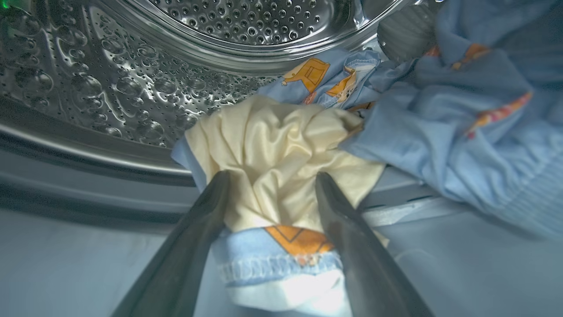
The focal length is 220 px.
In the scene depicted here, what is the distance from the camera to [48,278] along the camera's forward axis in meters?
0.083

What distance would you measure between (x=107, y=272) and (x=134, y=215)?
0.092 ft

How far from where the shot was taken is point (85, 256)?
94 mm

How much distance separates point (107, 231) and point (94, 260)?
14 millimetres

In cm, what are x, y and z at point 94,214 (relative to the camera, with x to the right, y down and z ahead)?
(-9.2, 3.0, 10.5)

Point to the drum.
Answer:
(131, 87)

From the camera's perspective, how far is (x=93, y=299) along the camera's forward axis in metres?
0.088

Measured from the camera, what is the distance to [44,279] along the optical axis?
0.270 ft

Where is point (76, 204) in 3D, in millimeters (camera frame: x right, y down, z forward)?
(-100, 25, 102)

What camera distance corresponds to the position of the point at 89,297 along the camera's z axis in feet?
0.288

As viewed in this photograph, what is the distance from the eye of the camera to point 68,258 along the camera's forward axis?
90 millimetres

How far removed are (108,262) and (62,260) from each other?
0.057ft

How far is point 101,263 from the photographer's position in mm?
96

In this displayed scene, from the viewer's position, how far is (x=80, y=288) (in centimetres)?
8.8

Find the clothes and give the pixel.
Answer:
(281, 145)
